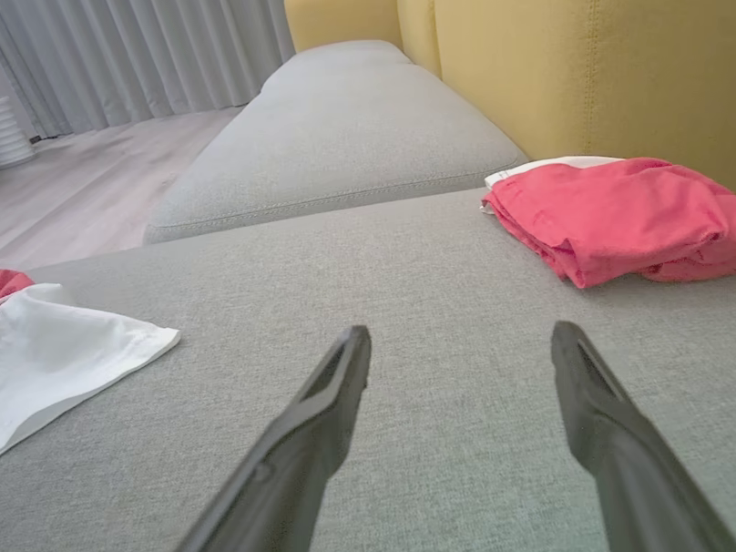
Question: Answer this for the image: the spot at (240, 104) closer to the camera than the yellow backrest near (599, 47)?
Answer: no

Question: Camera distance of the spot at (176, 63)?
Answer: 3.47 metres.

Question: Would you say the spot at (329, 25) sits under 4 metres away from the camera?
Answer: yes

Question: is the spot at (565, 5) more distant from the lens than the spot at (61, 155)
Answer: no

